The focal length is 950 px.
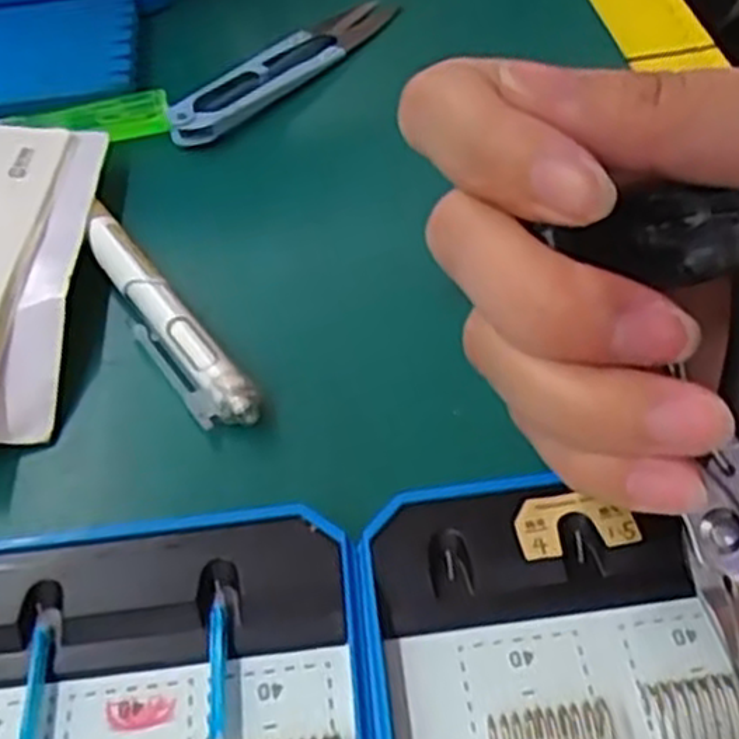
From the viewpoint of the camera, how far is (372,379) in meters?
0.239

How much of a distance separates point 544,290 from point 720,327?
0.134 feet

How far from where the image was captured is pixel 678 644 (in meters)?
0.179

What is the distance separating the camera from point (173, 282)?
260 mm

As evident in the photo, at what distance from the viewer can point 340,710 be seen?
0.176 metres

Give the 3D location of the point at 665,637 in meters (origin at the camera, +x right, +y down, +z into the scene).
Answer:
(0.056, 0.050, 0.180)

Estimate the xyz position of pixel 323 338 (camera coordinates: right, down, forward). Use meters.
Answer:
(-0.012, -0.008, 0.250)

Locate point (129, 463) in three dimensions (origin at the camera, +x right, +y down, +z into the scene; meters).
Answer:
(-0.057, 0.022, 0.231)

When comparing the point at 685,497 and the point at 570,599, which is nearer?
the point at 685,497

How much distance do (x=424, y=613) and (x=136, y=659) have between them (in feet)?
0.182

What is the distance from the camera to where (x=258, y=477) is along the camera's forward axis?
22.3 cm

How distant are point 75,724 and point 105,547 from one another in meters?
0.034

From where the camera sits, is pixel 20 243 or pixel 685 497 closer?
pixel 685 497

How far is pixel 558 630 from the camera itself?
18.3 centimetres

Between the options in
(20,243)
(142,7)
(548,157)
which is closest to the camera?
(548,157)

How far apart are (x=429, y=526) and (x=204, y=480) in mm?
60

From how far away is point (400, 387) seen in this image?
23.5 centimetres

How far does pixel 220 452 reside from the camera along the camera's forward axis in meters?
0.232

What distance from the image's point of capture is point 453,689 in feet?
0.583

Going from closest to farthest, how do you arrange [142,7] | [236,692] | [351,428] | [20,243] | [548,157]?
[548,157] < [236,692] < [351,428] < [20,243] < [142,7]

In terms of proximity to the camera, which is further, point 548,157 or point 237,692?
point 237,692

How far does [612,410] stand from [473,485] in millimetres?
52

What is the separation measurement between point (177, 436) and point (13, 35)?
23.4cm
